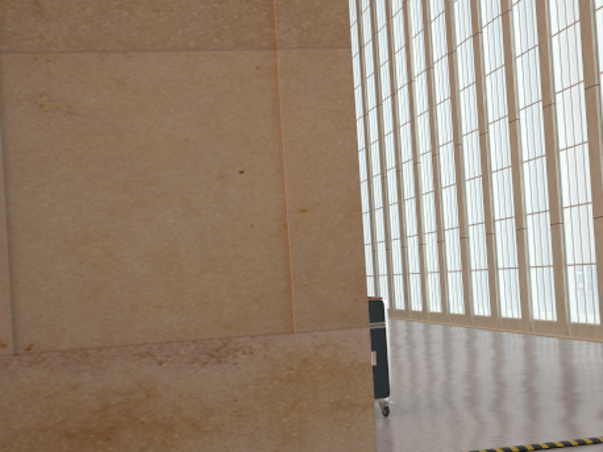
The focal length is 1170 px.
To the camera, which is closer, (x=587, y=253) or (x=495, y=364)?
(x=495, y=364)

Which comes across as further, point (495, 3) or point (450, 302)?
point (450, 302)

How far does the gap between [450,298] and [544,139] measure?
1277 centimetres

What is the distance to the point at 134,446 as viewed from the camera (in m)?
8.30

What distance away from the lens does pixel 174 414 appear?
8.35m

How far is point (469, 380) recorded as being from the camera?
18793 millimetres

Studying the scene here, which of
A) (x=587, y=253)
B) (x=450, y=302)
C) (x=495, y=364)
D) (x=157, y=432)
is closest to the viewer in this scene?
(x=157, y=432)

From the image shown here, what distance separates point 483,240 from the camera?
41.3 metres

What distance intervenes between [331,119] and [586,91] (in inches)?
932

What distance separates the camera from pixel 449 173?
149ft

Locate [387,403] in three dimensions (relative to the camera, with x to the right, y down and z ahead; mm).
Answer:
(1095, 2261, 14757)

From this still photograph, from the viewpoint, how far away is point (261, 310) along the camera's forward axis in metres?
8.50

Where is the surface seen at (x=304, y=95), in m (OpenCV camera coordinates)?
(0.03, -0.95, 8.60)

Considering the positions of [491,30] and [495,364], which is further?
[491,30]

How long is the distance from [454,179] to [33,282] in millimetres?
37253

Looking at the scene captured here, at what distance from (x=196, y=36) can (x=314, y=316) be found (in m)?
2.18

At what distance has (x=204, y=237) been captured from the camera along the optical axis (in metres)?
8.47

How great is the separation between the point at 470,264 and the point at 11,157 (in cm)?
3576

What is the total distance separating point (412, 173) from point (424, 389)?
111 feet

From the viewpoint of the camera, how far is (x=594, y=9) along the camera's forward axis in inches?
1196

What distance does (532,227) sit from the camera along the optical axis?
3618cm

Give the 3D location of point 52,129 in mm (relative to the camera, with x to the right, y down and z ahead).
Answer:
(-1709, -663, 8364)

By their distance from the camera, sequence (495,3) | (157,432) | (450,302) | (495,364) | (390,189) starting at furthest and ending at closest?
(390,189), (450,302), (495,3), (495,364), (157,432)
